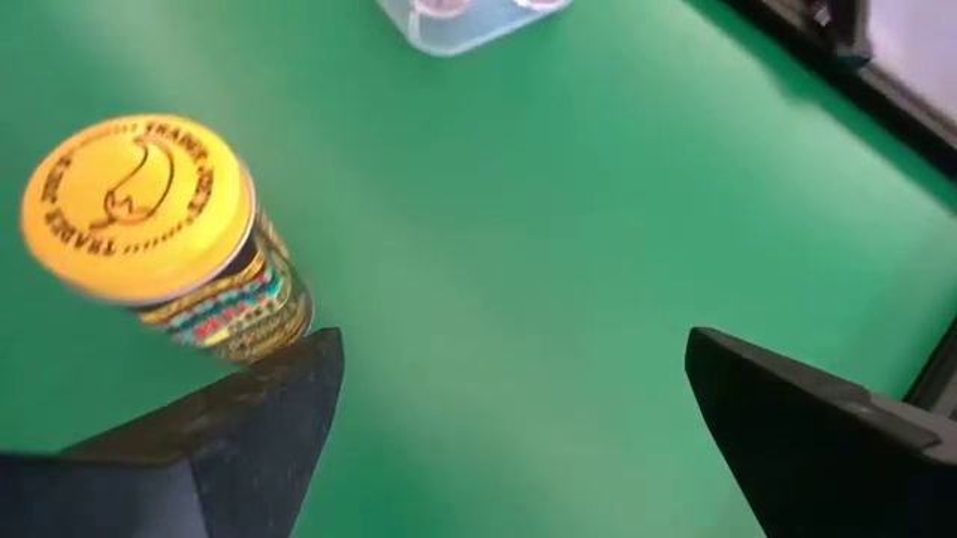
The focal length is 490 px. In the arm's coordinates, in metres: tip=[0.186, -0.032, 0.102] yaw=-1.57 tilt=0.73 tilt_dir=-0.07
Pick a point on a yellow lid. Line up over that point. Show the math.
Yellow lid: pixel (141, 199)
Where the gripper would land: (485, 406)
Gap right in the picture ≈ -0.093 m
Gap up in the picture ≈ 0.036 m
Picture right, in the arm's axes = (cos(yaw), sin(yaw)) = (cos(-1.57), sin(-1.57)) = (0.001, -1.000)
Picture up, in the arm's axes = (-sin(yaw), cos(yaw)) = (1.000, 0.001)
Move = gap right × picture right + gap up × picture up = -0.093 × (0.001, -1.000) + 0.036 × (1.000, 0.001) = (0.036, 0.093) m
Goal = tip + move = (0.186, -0.032) + (0.036, 0.093) = (0.222, 0.061) m
Distance to move = √(0.036² + 0.093²) = 0.100 m
Already lined up (within 0.02 m)? 0.100 ≥ 0.02, so no
